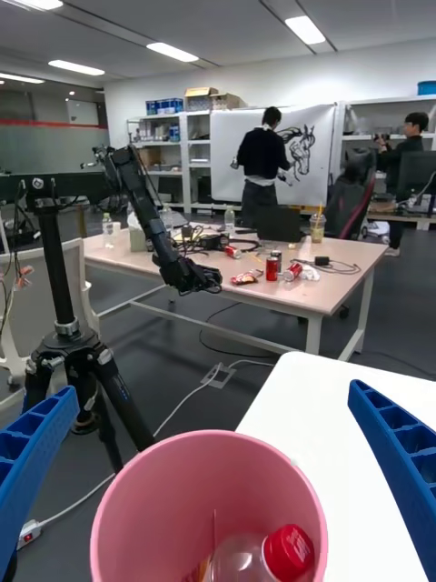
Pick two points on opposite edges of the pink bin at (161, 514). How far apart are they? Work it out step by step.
True span ~ 16.2 cm
Edge pixels: (99, 506), (320, 506)
Span in pixels = 320 - 99 = 221 px
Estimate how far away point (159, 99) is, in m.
7.159
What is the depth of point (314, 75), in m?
6.002
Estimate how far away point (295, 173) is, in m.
5.725
